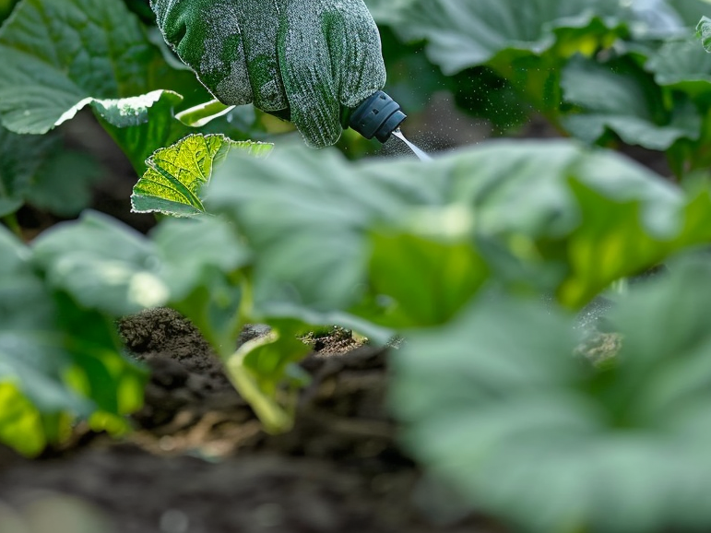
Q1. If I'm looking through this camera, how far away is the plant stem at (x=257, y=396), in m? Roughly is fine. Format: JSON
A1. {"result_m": 0.92}

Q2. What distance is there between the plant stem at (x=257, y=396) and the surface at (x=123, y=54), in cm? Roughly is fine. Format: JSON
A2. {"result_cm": 44}

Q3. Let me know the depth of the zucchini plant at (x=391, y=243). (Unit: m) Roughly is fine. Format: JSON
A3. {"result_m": 0.82}

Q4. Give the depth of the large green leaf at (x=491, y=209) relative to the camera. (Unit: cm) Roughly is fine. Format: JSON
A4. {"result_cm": 83}

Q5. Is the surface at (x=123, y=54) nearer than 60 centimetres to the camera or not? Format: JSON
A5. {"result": false}

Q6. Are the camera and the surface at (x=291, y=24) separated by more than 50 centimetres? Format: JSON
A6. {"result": true}

